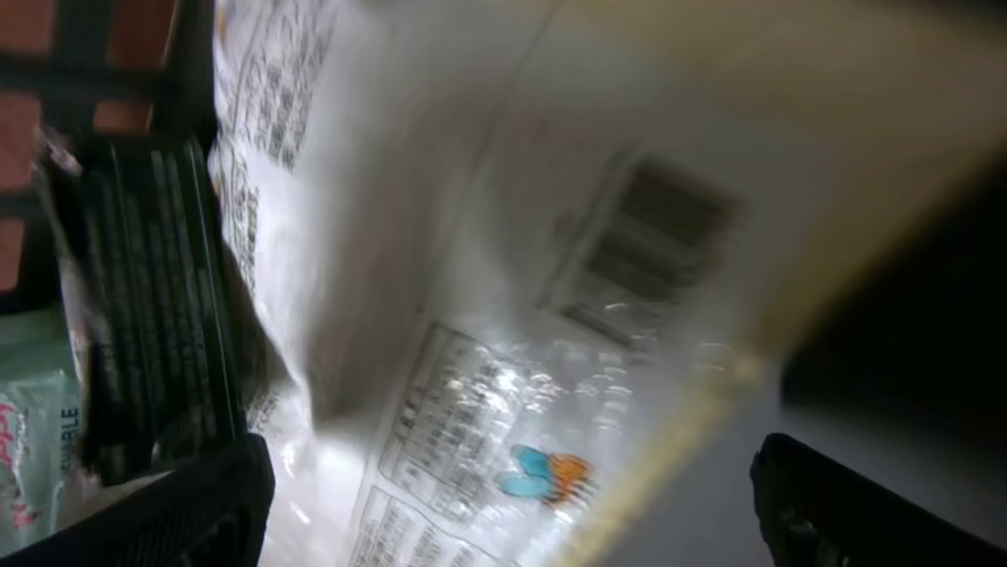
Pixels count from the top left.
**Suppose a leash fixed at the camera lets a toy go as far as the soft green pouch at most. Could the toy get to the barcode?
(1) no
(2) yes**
2

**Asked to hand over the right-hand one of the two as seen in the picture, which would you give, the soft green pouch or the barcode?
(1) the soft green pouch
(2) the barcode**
2

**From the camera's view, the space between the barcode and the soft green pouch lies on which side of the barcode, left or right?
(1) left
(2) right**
1

